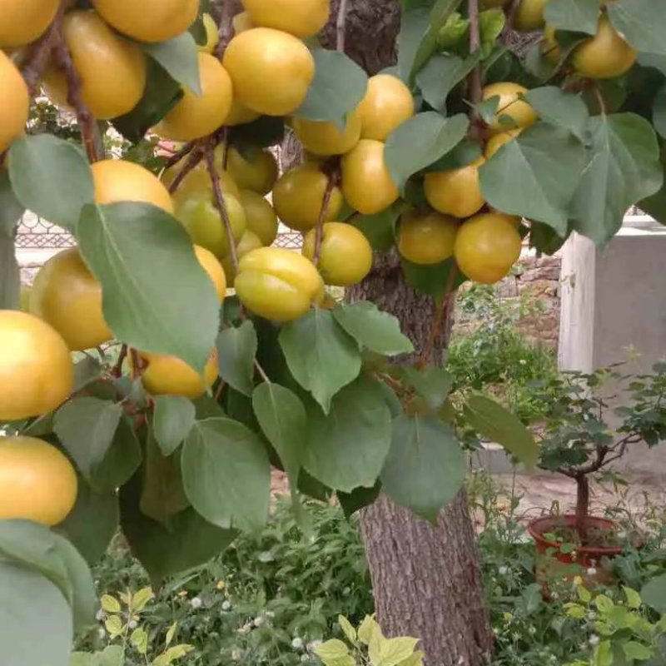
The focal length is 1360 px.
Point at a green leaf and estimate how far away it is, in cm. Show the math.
Location: (150, 280)
Endpoints: (101, 206), (205, 364)
Size in the image = √((205 − 101)² + (364 − 206)²) = 189 px
Real size ≈ 6.8 cm
Depth = focal length × real size ÷ size in the image = 1360 × 6.8 ÷ 189 = 48.9 cm
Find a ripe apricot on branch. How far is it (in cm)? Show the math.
Location: (96, 62)
Endpoints: (68, 12), (126, 112)
Size in the image = √((126 − 68)² + (112 − 12)²) = 116 px
Real size ≈ 4.6 cm
Depth = focal length × real size ÷ size in the image = 1360 × 4.6 ÷ 116 = 53.9 cm
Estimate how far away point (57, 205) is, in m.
0.495
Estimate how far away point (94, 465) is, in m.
0.566
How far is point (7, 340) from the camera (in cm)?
48.2
